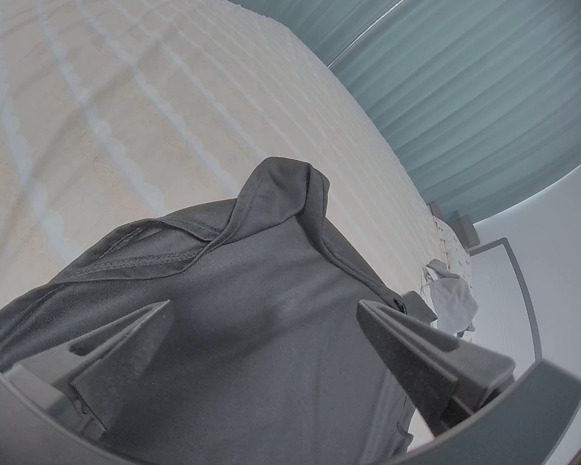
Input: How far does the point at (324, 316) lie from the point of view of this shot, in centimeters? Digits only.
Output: 22.9
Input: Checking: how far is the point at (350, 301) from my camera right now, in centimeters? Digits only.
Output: 27.2
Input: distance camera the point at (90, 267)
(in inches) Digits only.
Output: 3.6
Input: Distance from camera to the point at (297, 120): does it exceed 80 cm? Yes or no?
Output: No
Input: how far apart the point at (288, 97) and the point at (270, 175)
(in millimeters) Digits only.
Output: 253
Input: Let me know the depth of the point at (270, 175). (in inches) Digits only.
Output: 9.2
